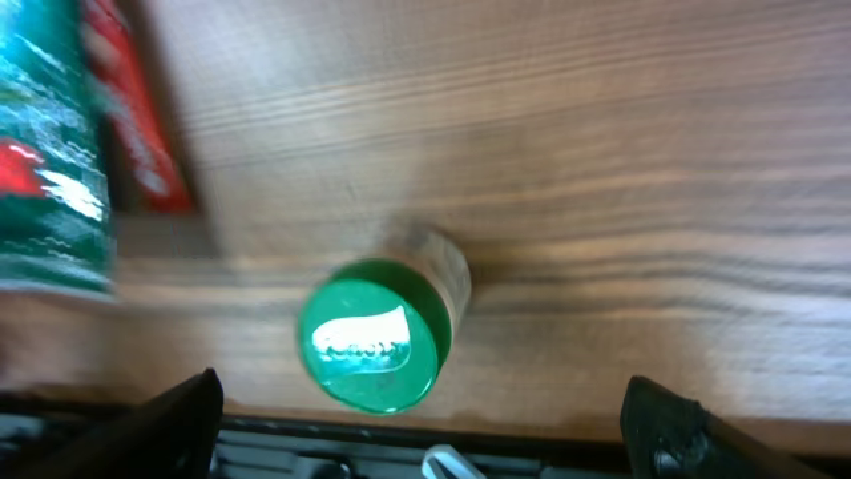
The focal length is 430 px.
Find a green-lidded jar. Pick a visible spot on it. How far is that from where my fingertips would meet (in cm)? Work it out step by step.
Where the fingertips would meet: at (420, 396), depth ~ 9.5 cm
Green-lidded jar: at (379, 319), depth ~ 17.1 cm
Forward = object depth - fingertip depth = 17.1 - 9.5 = 7.6 cm
Right of the fingertips ~ -1.6 cm
Down from the fingertips ~ -0.2 cm
Total distance = sqrt(forward**2 + right**2 + down**2) = sqrt(7.6**2 + (-1.6)**2 + (-0.2)**2) = 7.8 cm
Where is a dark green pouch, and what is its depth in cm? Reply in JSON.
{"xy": [57, 245], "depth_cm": 25.4}
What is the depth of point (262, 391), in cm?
32.3
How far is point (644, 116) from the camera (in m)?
0.200
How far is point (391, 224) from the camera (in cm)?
25.2
